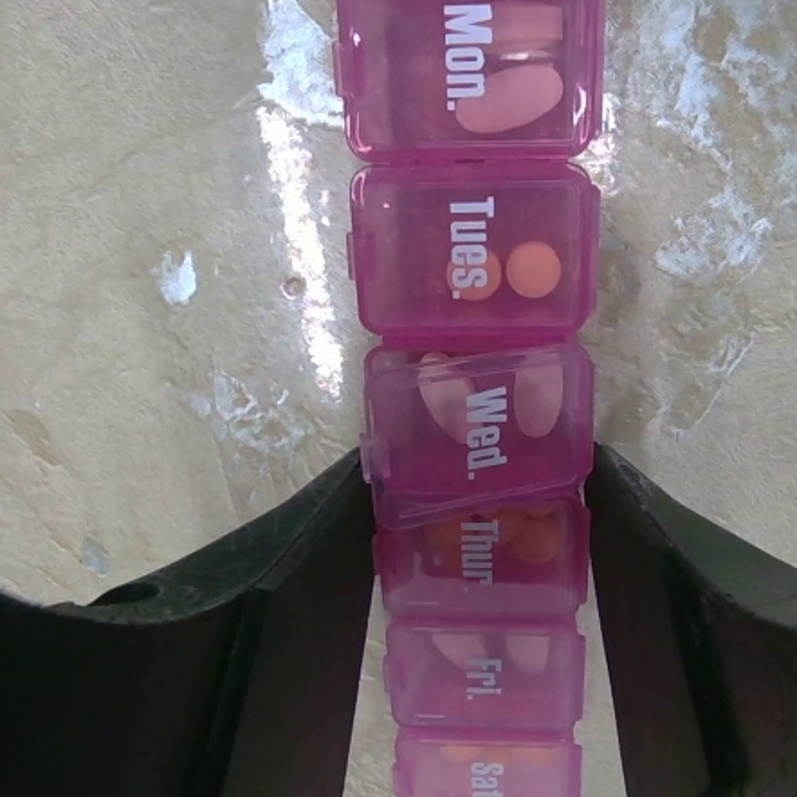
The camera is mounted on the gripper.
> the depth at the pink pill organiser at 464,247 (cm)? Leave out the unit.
11.3
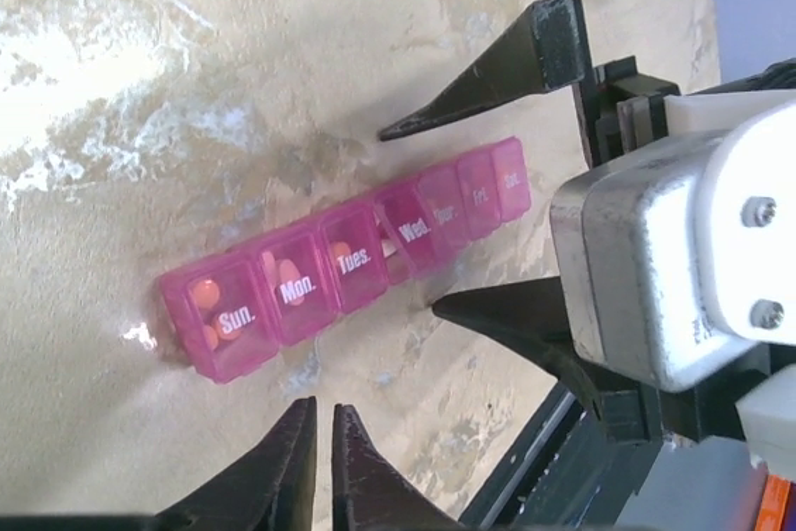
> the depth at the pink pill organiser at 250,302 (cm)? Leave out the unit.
18.5
